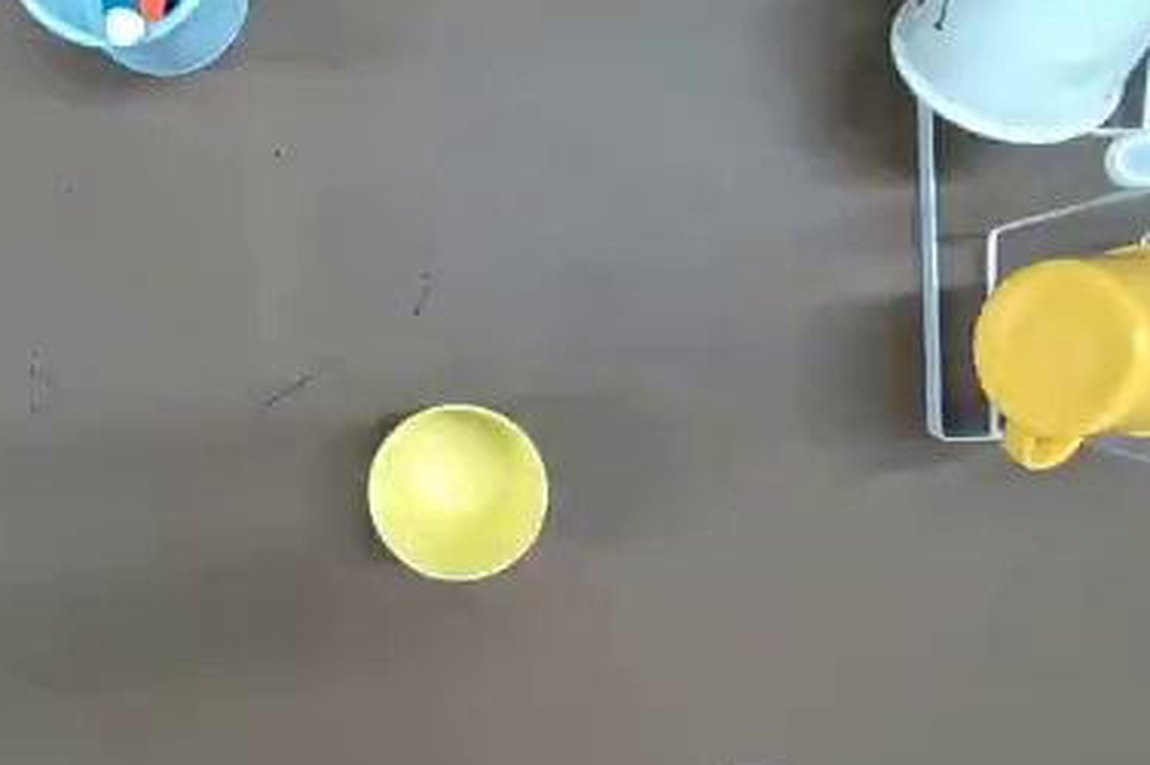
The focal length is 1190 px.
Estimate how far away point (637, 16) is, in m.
0.561
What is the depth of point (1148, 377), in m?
0.417
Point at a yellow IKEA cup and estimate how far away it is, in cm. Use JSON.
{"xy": [457, 488], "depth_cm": 55.9}
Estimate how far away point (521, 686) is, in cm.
59.5
